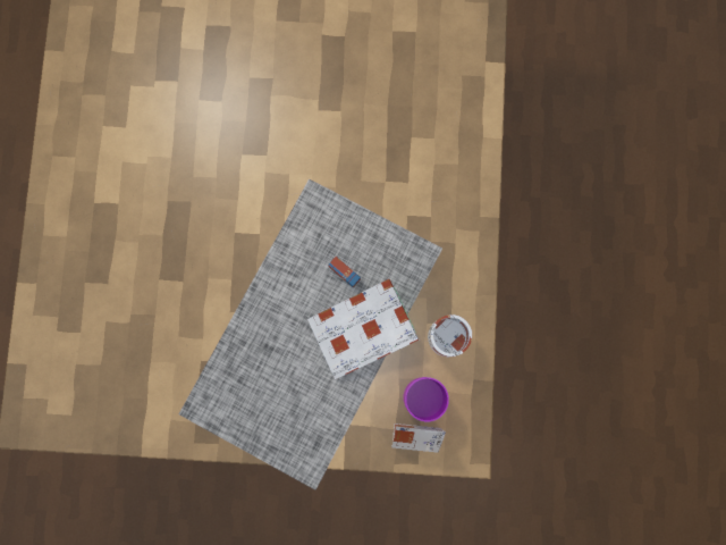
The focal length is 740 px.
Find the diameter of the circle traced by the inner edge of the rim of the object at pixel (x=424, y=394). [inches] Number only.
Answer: 2.5
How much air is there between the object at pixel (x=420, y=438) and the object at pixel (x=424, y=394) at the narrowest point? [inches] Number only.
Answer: 0.4
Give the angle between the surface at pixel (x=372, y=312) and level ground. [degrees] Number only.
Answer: 14
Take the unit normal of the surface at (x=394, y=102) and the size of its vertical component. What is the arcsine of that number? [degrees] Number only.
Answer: 90
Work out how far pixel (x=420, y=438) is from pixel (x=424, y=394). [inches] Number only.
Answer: 3.1
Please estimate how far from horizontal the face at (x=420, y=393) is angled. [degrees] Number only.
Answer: 0
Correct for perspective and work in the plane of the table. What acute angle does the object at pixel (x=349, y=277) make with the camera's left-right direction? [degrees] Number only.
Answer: 41
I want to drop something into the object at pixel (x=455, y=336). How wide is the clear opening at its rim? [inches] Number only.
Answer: 2.2
